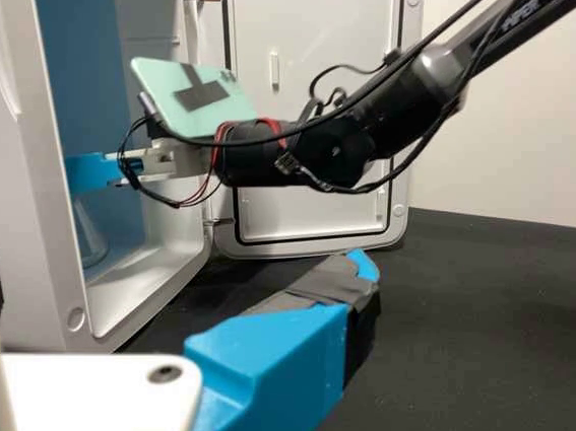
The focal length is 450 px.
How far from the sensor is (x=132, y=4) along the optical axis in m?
0.487

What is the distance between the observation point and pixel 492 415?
0.333 metres

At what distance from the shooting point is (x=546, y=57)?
655mm

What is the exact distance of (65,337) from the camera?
0.343m

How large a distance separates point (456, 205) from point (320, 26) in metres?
0.396

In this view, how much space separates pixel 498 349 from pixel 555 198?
0.384m

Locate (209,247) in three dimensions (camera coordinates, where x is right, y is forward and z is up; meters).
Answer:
(-0.099, 0.575, -0.041)

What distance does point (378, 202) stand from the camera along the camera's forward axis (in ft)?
1.965

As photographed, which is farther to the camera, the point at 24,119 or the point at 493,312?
the point at 493,312

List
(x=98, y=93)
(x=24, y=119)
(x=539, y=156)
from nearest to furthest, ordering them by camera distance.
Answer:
(x=24, y=119) < (x=98, y=93) < (x=539, y=156)

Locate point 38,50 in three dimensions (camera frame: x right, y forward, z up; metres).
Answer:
(-0.160, 0.297, 0.106)

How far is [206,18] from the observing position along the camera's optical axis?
0.491m

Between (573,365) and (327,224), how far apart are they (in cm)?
30.6

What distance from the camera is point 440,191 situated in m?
0.767

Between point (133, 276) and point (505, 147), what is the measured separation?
571mm

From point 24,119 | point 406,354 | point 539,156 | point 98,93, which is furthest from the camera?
point 539,156

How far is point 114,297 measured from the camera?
0.446 m

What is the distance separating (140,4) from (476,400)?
0.489 m

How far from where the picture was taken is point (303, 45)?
1.712 feet

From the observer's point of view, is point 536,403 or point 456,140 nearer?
point 536,403

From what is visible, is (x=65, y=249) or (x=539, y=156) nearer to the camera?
(x=65, y=249)

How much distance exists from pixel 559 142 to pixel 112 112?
0.613 meters

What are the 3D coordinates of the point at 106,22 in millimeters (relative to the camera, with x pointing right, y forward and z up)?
(-191, 485, 203)
